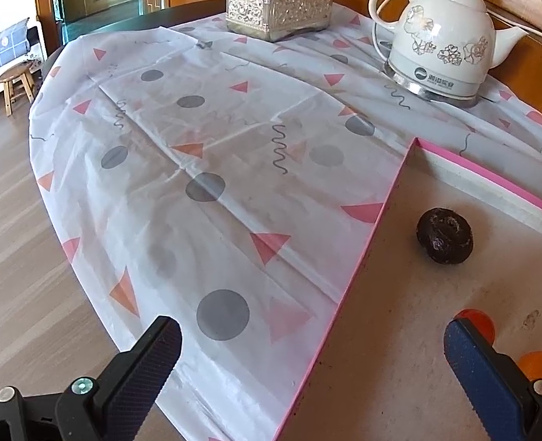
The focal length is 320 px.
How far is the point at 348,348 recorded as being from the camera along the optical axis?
0.156m

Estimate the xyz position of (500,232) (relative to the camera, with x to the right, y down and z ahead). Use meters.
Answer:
(0.190, 0.009, 0.213)

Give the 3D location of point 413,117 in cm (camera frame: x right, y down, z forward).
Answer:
(15.3, -11.4, 30.7)

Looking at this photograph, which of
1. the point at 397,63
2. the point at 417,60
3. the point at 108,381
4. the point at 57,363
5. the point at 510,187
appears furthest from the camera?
the point at 397,63

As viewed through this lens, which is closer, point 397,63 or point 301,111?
point 301,111

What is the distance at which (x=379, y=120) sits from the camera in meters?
0.305

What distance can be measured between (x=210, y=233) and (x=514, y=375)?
0.597 feet

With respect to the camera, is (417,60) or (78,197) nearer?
(78,197)

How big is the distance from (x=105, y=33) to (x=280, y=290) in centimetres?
51.8

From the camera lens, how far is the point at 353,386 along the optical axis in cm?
14.2

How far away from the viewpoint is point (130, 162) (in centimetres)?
24.6

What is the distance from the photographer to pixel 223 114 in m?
0.299

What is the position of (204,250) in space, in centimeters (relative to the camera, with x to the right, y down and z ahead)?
(-4.2, 1.8, 19.6)

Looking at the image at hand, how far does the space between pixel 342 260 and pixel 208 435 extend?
13.5cm

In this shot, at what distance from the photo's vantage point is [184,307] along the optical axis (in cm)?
17.3

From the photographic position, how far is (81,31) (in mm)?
2263

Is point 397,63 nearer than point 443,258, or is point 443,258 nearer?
point 443,258

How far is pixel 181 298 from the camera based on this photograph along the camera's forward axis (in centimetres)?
17.6

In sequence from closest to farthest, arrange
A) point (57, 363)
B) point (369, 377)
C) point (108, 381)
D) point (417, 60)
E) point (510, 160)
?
point (108, 381) < point (369, 377) < point (57, 363) < point (510, 160) < point (417, 60)

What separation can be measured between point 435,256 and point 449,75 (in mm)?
284

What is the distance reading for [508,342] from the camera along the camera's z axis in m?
0.152

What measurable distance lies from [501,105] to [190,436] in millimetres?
562

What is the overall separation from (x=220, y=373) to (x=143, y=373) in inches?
3.17
